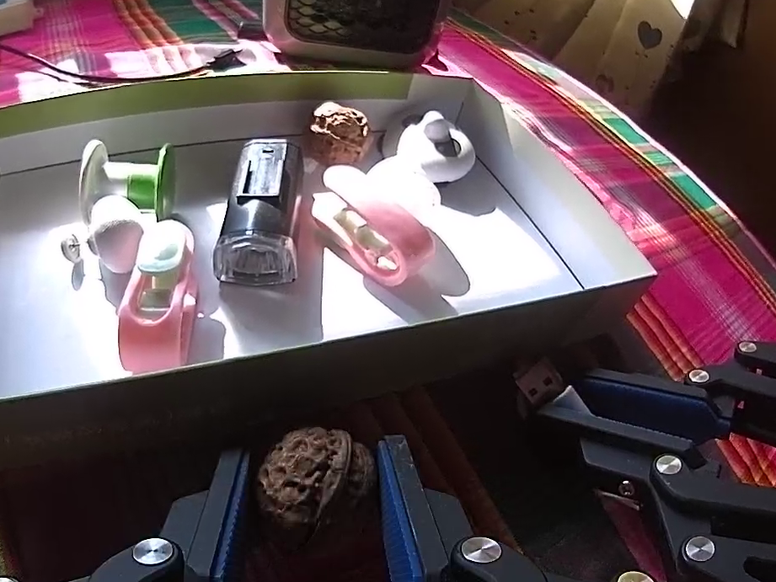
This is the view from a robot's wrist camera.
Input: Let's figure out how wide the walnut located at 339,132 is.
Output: Around 1.0 inches across.
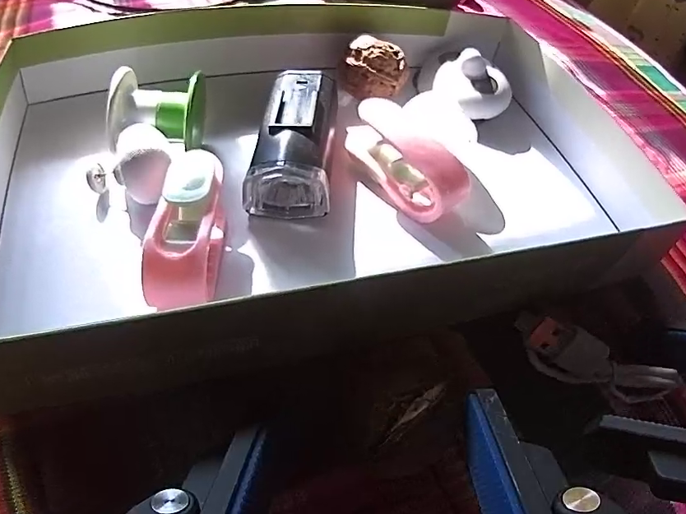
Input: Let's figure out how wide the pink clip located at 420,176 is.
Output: Around 1.0 inches across.
